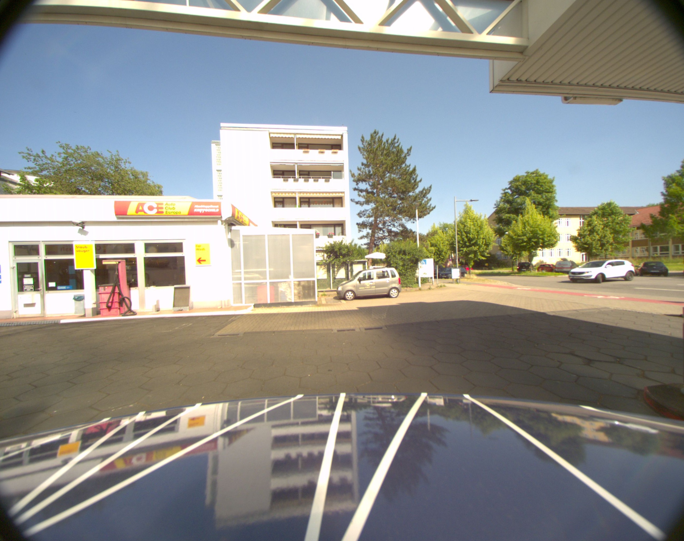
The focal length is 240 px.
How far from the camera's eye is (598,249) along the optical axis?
1100 inches

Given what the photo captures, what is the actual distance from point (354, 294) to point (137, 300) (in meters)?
9.19

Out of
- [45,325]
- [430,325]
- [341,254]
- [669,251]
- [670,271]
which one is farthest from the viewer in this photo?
[669,251]

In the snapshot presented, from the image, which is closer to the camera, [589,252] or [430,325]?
[430,325]

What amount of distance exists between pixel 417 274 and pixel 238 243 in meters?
11.6

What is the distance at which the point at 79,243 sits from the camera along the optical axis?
358 inches

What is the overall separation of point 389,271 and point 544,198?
176 ft

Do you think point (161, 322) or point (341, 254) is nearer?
point (161, 322)

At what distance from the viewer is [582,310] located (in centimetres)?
805

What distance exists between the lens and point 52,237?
897 centimetres

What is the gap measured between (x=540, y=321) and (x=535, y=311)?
4.90 ft

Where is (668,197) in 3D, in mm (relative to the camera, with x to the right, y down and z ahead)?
(45130, -10507, 33351)

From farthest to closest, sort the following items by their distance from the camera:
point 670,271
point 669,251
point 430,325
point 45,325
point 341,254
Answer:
point 669,251 > point 670,271 > point 341,254 > point 45,325 > point 430,325

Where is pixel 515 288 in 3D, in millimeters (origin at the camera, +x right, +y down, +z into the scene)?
(12269, 1083, 17100)

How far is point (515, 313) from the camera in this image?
317 inches

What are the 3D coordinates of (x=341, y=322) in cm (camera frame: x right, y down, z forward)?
(-6, 161, 787)

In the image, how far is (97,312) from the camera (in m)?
9.24

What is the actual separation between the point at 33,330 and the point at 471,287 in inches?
887

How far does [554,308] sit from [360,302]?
7818 millimetres

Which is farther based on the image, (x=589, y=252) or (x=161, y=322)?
(x=589, y=252)

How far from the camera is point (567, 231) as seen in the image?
2250 inches

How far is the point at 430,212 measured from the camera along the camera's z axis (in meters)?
21.6

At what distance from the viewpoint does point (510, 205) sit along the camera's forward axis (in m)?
53.6
